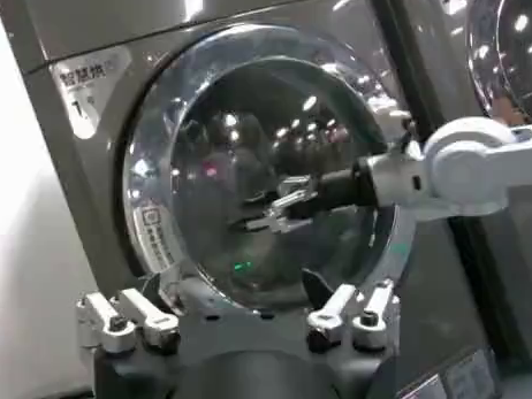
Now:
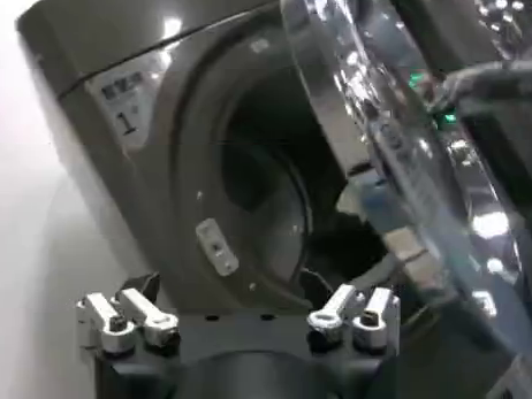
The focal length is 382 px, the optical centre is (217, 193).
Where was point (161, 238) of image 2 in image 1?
[95, 223]
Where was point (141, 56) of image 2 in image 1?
[107, 49]
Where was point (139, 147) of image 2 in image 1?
[88, 137]
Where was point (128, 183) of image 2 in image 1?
[73, 167]
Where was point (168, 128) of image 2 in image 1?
[120, 121]
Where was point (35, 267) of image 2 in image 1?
[16, 216]
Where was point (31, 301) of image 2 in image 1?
[8, 246]
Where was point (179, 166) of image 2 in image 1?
[124, 159]
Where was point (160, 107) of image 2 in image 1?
[116, 101]
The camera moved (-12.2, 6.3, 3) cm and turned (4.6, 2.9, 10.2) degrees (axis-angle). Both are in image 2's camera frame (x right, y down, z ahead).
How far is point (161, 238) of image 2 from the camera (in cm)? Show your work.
In image 1: (95, 223)
Lens distortion: small
With the camera's turn undone = (95, 223) rotated by (-4.6, -2.9, -10.2) degrees = (82, 278)
Parallax in x = 82 − 161 = -79 px
Pixels from centre = 82 − 217 = -135 px
Depth = (focal length × move right − pixels from centre × move ahead) ÷ parallax = (382 × (-12.2) − (-135) × 3) ÷ (-79) = (-4660.4 − (-405)) ÷ (-79) = -4255.4 ÷ (-79) = 53.9 cm
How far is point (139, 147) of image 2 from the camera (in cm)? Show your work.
In image 1: (88, 137)
Lens distortion: small
With the camera's turn undone = (88, 137) rotated by (-4.6, -2.9, -10.2) degrees = (62, 193)
Parallax in x = 62 − 139 = -77 px
Pixels from centre = 62 − 217 = -155 px
Depth = (focal length × move right − pixels from centre × move ahead) ÷ parallax = (382 × (-12.2) − (-155) × 3) ÷ (-77) = (-4660.4 − (-465)) ÷ (-77) = -4195.4 ÷ (-77) = 54.5 cm
